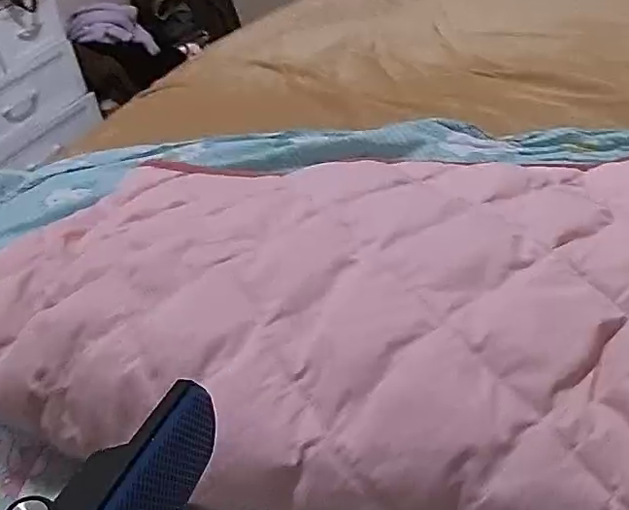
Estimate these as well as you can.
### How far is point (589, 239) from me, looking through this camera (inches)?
11.6 in

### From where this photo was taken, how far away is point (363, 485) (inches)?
9.5 in

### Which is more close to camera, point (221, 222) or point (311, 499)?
point (311, 499)

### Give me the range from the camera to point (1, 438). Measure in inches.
17.2 in

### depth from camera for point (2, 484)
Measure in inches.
15.5 in

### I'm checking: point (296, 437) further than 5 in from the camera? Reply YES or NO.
YES

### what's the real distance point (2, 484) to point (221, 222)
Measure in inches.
10.7 in

